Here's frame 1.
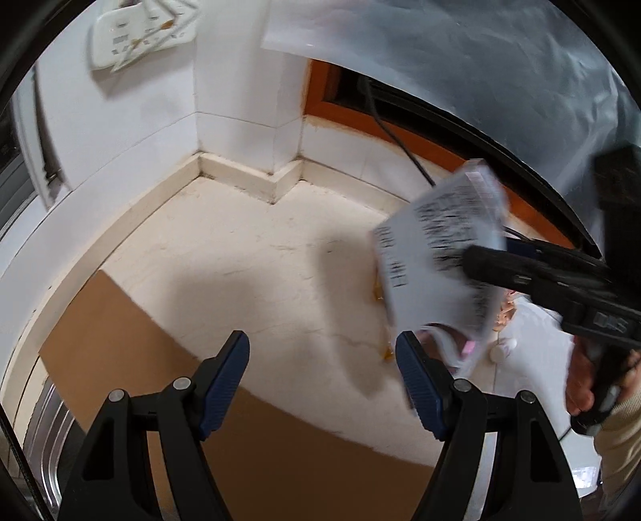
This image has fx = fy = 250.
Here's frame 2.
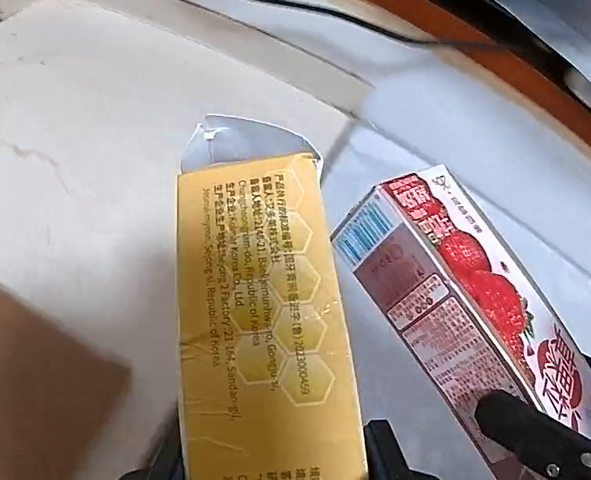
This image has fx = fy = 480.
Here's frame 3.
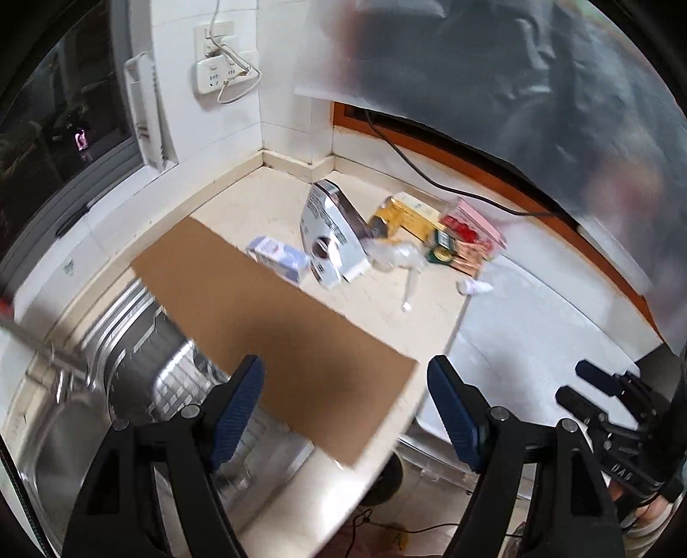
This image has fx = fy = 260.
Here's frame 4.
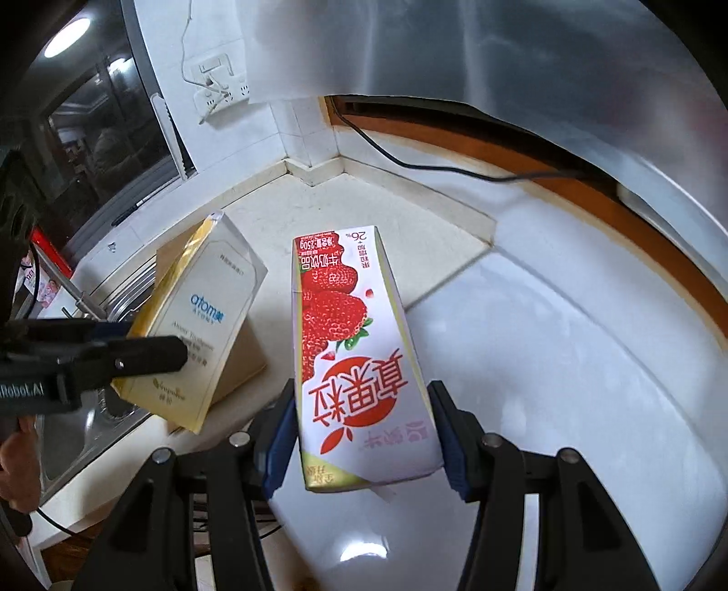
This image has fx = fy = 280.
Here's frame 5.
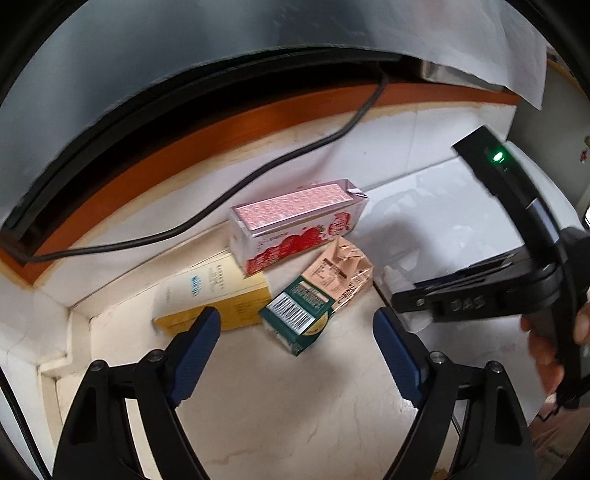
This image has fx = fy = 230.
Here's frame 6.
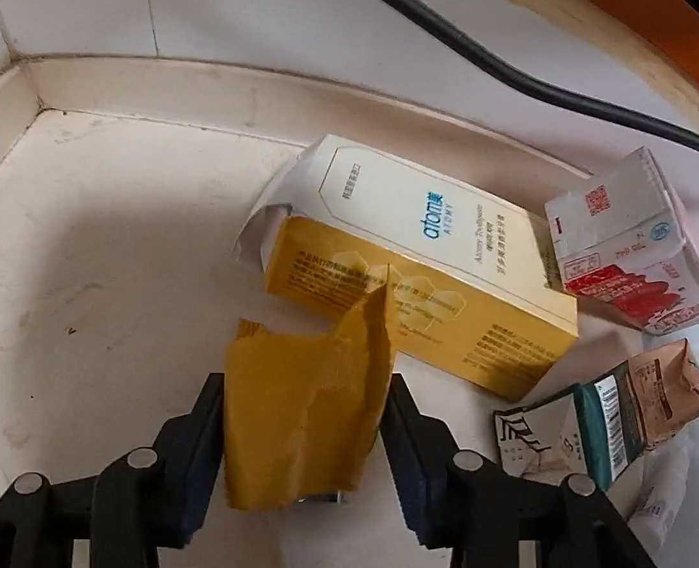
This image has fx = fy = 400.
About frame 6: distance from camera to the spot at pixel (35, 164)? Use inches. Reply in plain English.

The spot at pixel (35, 164) has a depth from the camera of 6.2 inches.

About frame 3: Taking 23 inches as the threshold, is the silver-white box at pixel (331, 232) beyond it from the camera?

no

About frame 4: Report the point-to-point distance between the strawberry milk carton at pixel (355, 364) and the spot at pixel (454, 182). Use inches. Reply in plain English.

The segment joining the strawberry milk carton at pixel (355, 364) and the spot at pixel (454, 182) has a length of 13.1 inches.

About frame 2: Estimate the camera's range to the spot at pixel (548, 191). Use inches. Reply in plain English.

The spot at pixel (548, 191) lies at roughly 16.5 inches from the camera.

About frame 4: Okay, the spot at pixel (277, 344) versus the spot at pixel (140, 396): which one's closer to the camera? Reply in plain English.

When the spot at pixel (277, 344) and the spot at pixel (140, 396) are compared by distance to the camera, the closer is the spot at pixel (140, 396).

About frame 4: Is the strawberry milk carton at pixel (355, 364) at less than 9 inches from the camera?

yes

